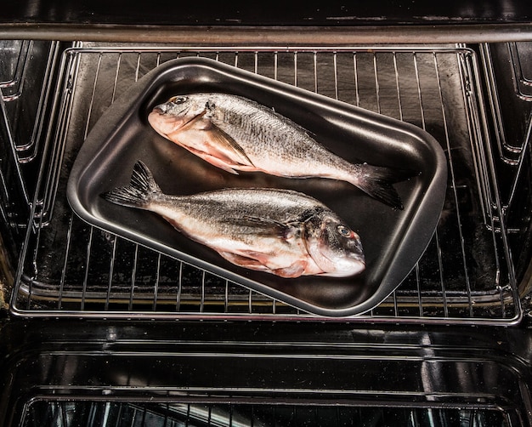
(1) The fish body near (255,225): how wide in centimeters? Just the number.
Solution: 7.6
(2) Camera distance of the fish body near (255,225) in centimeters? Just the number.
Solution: 94.6
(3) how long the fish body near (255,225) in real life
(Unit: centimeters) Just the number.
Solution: 25.6
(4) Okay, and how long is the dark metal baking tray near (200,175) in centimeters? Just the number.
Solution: 36.4
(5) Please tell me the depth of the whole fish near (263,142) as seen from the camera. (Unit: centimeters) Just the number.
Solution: 100.1
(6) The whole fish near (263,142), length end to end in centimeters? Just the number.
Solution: 26.9
